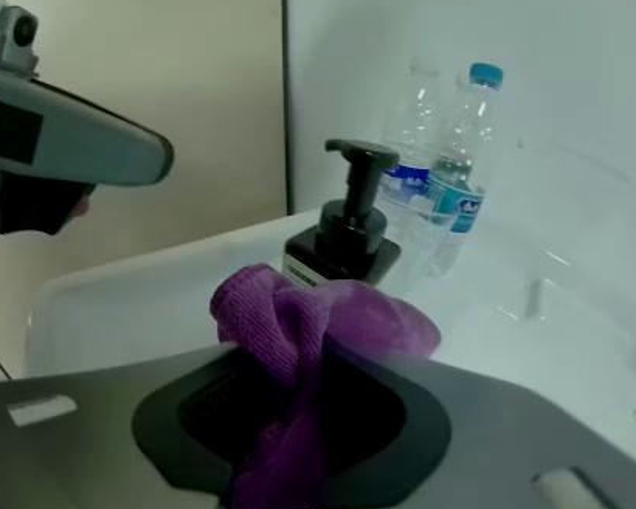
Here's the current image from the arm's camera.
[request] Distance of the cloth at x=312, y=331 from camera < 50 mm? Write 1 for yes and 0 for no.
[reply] 0
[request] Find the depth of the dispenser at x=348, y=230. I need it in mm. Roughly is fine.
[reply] roughly 147 mm
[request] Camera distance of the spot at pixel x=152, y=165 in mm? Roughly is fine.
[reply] roughly 83 mm
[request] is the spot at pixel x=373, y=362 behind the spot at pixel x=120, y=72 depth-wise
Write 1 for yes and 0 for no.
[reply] 0
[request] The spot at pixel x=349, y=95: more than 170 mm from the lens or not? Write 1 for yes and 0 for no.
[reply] 1
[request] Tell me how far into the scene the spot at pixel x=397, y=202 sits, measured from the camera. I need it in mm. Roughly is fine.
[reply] roughly 250 mm
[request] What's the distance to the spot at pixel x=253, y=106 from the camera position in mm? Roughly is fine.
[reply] roughly 480 mm
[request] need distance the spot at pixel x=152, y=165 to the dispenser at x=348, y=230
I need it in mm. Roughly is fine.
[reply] roughly 114 mm
